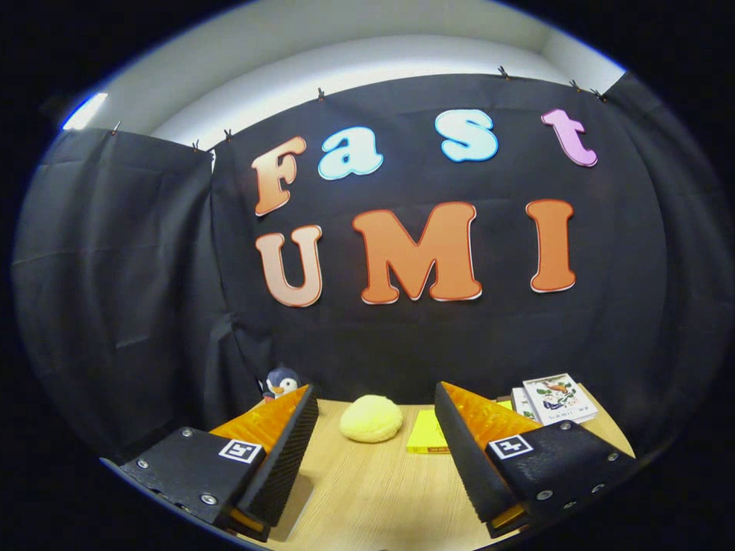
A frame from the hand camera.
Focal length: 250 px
From the viewpoint of this shot, is the flat yellow booklet at (427, 439) under 80 centimeters away? Format: JSON Answer: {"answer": true}
From this vantage point, how far off is point (347, 254) (centimeters)? No need to be exact. Format: JSON Answer: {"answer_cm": 79}
Estimate the distance that separates the flat yellow booklet at (427, 439) and point (247, 367). (in centimeters) No need to be exact. Format: JSON Answer: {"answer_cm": 90}
Determine the distance from point (347, 254) to the small penguin toy at (281, 382). (in centimeters) No need to be exact. Format: JSON Answer: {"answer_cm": 49}
What's the z-distance of the small penguin toy at (281, 382) from the camera (centimeters)? No need to be exact. Format: JSON Answer: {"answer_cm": 63}
